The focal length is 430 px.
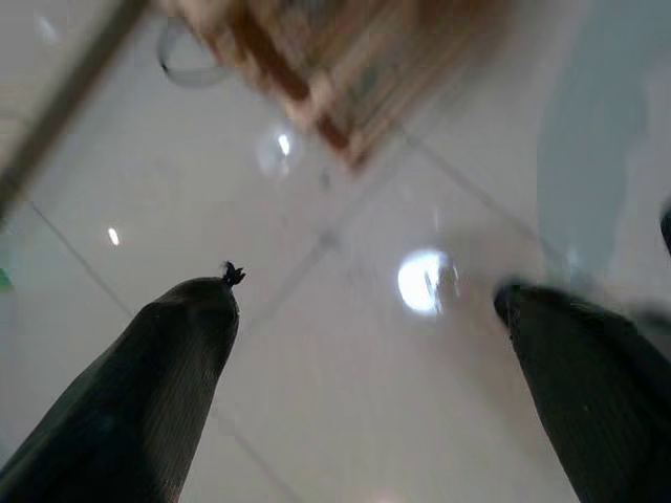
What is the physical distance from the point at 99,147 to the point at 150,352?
0.97 metres

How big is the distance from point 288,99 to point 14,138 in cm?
75.1

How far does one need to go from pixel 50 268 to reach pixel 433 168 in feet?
2.75

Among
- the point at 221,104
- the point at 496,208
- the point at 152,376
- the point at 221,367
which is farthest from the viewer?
the point at 221,104

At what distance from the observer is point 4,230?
3.195ft

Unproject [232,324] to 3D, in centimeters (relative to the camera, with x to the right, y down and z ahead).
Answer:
(-2.4, 1.6, 9.5)

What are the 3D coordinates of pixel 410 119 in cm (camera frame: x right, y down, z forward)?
(11.9, -21.6, 69.8)

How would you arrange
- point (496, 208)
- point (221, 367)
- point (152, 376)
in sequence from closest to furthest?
point (152, 376)
point (221, 367)
point (496, 208)

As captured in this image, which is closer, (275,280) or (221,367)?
(221,367)

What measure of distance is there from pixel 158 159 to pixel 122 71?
20.6 cm

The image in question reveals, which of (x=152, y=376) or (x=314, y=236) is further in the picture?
(x=314, y=236)

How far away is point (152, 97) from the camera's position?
2.795 ft

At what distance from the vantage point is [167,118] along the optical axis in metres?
0.84

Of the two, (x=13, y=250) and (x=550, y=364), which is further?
(x=13, y=250)

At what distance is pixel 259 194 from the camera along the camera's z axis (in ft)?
2.62

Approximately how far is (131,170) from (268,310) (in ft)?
1.35

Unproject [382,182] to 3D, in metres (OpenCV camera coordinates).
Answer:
(0.073, -0.115, 0.712)

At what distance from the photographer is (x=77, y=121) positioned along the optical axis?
2.958 feet

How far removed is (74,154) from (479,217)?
0.83 meters

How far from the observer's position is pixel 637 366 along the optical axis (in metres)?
0.06

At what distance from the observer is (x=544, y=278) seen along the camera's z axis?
647mm

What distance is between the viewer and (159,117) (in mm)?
849

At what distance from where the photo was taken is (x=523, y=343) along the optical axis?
0.09 meters
